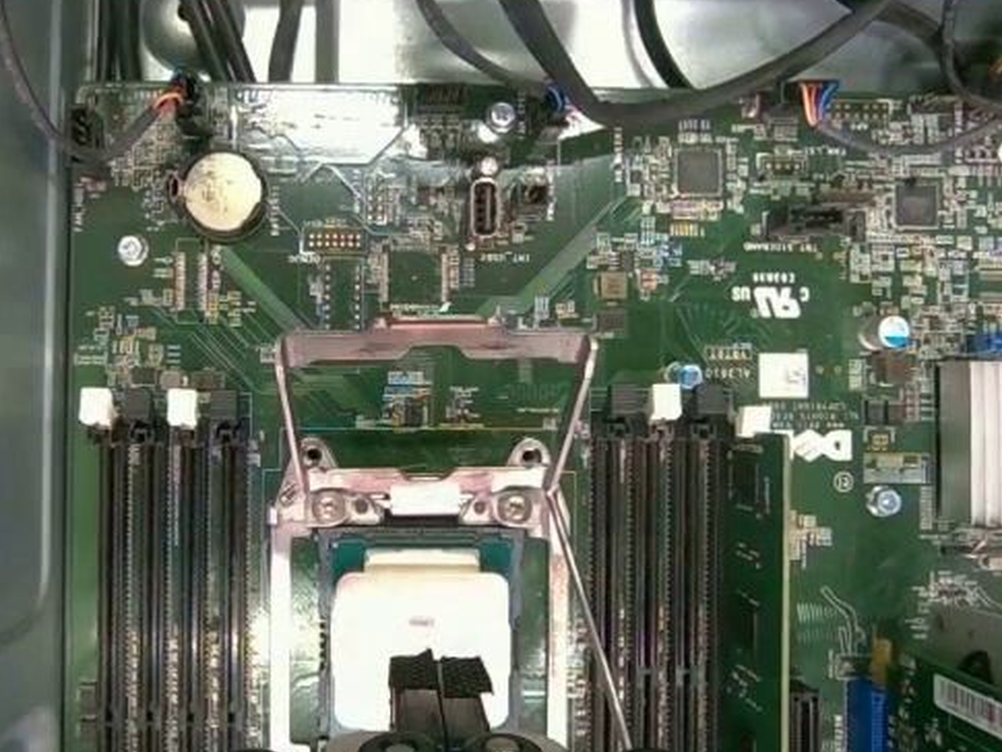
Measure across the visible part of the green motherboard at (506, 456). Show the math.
True size ≈ 23.2 cm
Edges: (70, 451), (966, 463)
Size in the image = sqrt((966 - 70)^2 + (463 - 451)^2) = 896 px
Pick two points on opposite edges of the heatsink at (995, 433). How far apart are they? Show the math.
True size ≈ 4.2 cm
Edges: (995, 360), (995, 525)
Size in the image = 525 - 360 = 165 px
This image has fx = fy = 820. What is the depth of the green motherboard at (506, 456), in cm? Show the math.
Distance from the camera = focal length * true size / size in the image = 820 * 23.2 / 896 = 21.2 cm
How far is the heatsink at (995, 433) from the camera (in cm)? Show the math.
Distance from the camera = focal length * true size / size in the image = 820 * 4.2 / 165 = 20.9 cm
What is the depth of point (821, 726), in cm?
21.3
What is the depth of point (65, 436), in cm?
21.1
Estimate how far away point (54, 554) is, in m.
0.21
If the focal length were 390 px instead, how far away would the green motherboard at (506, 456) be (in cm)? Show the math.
Distance from the camera = focal length * true size / size in the image = 390 * 23.2 / 896 = 10.1 cm
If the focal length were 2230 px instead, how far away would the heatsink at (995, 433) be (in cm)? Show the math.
Distance from the camera = focal length * true size / size in the image = 2230 * 4.2 / 165 = 56.8 cm
